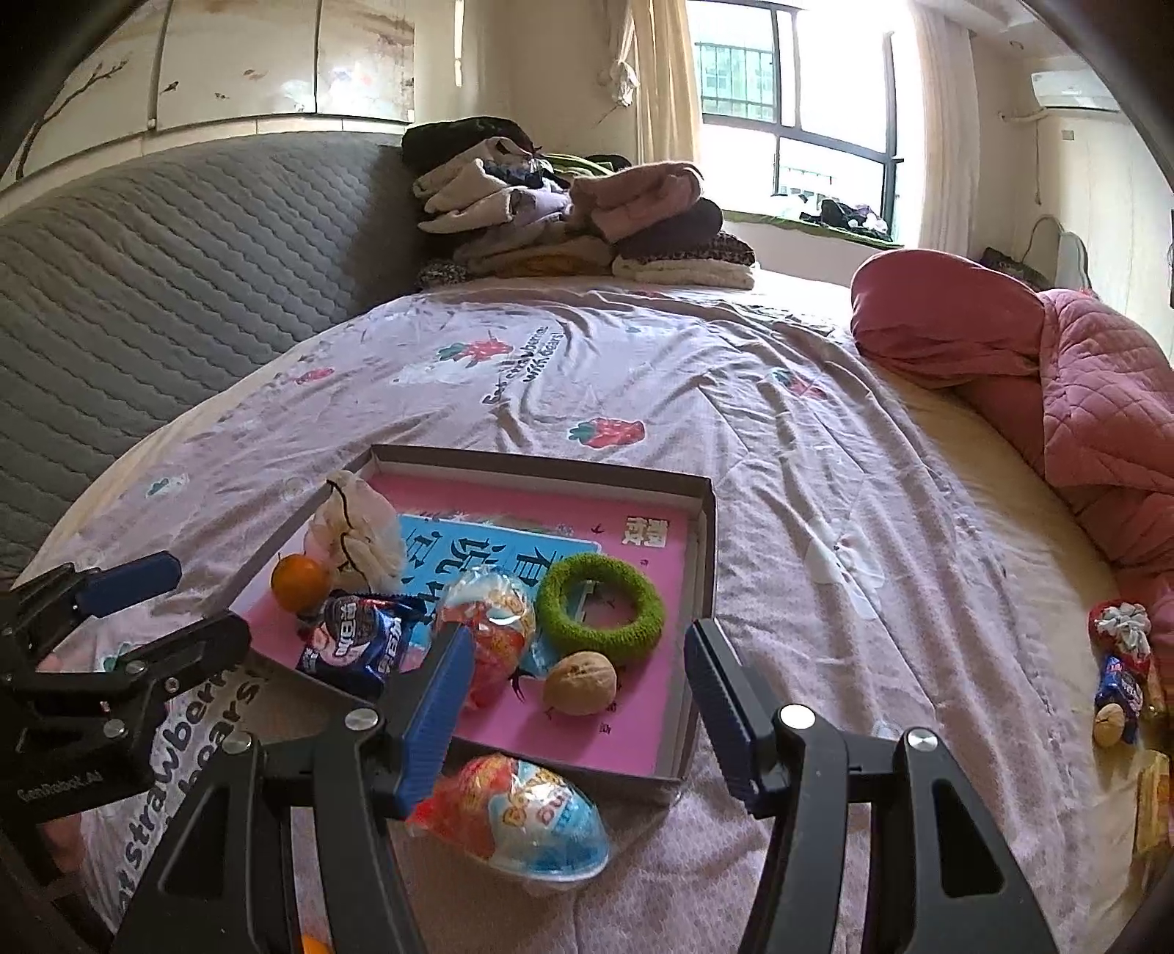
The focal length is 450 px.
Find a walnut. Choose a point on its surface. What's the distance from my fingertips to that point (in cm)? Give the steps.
Where the fingertips would meet: at (586, 637), depth ≈ 12.9 cm
Walnut: at (580, 684), depth ≈ 19.3 cm
Forward = object depth - fingertip depth = 19.3 - 12.9 = 6.4 cm
Right of the fingertips ≈ -0.2 cm
Down from the fingertips ≈ 4.0 cm
Straight-line distance = sqrt(forward^2 + right^2 + down^2) = sqrt(6.4^2 + (-0.2)^2 + 4.0^2) = 7.5 cm
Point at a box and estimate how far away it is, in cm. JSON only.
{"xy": [409, 475], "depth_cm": 38.6}
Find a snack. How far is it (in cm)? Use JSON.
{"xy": [503, 809], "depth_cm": 13.0}
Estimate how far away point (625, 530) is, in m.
0.32
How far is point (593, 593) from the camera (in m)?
0.27
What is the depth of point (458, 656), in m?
0.10
